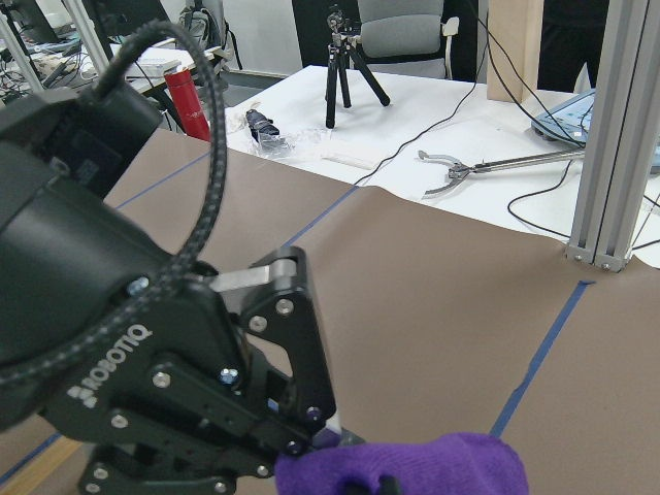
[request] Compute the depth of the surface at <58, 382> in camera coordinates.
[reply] It's 16.0 cm away.
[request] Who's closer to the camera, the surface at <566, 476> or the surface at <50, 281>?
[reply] Pretty sure it's the surface at <50, 281>.
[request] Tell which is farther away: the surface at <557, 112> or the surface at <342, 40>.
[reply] The surface at <342, 40> lies farther out.
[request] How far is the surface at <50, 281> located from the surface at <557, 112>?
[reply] It's about 114.2 cm.
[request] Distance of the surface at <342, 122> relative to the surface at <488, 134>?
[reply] 39.2 cm or so.
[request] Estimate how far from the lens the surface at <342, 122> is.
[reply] Looks like 130.0 cm.
